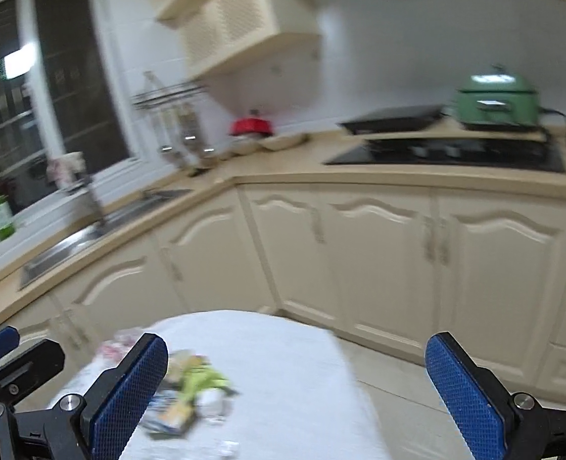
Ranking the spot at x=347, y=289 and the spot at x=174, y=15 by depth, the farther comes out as the spot at x=174, y=15.
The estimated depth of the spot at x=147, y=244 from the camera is 97.7 cm.
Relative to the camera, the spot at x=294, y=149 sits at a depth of 135.6 cm.
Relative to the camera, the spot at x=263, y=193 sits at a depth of 112.5 cm.
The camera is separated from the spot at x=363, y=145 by 107.5 cm.
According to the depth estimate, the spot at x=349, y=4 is 102.6 cm from the camera.
